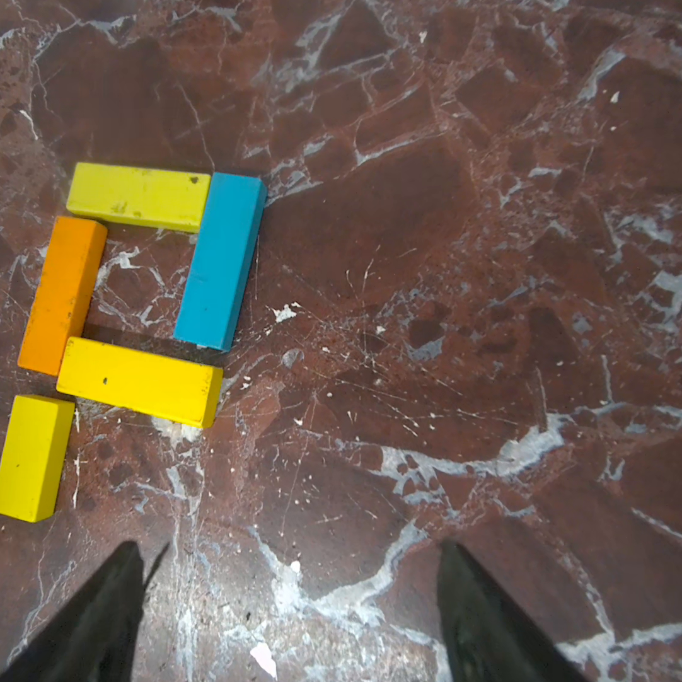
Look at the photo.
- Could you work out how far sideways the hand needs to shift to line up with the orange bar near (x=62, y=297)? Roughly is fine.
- About 13 centimeters to the left.
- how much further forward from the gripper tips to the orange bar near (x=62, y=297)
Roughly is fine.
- About 16 centimeters.
